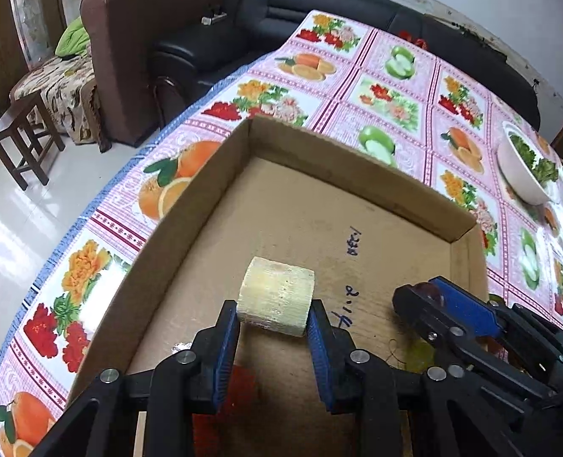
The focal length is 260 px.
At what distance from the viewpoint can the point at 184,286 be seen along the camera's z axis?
0.469ft

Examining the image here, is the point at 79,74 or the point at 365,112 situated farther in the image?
the point at 79,74

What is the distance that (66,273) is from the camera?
0.132m

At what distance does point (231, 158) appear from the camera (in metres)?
0.175

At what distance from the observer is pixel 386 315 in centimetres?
15.2

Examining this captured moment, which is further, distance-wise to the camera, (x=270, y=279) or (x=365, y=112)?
(x=365, y=112)

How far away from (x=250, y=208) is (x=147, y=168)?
0.092 metres

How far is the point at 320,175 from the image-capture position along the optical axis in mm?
200

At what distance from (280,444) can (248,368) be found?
1.90 inches

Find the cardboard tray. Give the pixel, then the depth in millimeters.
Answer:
(370,174), 182 millimeters

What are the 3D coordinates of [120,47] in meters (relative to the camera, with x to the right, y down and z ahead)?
(-0.654, -0.767, 0.728)

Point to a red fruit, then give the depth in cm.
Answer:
(243, 386), 10.5 cm

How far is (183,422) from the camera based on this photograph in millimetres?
47

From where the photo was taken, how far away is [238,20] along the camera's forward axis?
41.86 inches

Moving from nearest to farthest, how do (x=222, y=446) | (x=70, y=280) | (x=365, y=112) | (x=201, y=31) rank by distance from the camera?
(x=222, y=446), (x=70, y=280), (x=365, y=112), (x=201, y=31)

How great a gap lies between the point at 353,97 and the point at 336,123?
7.0 centimetres

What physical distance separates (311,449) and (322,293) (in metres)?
0.095

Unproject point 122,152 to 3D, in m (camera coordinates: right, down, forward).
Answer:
(-0.862, -0.427, 1.198)

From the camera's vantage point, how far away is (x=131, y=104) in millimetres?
1003
